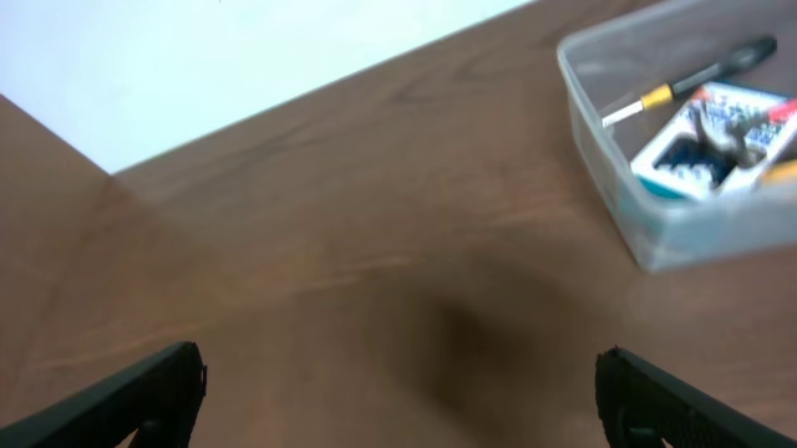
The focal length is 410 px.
Q1. Which side would I find the yellow-and-black screwdriver at (756,50) on relative to my fingers, left or right?
A1. The yellow-and-black screwdriver at (756,50)? right.

Q2. I want to point straight at the yellow-and-black screwdriver at (756,50). In my camera view, up or down?
A2. Up, in the camera frame.

Q3. What's the z-distance of the box at (643,49) from the camera?
A3. I'd estimate 336 millimeters.

Q4. Would you say the box at (643,49) is left or right of the gripper?
A4. Right, judging by the image.

Q5. Depth to the yellow-and-black screwdriver at (756,50), please.
A5. Around 325 millimeters.

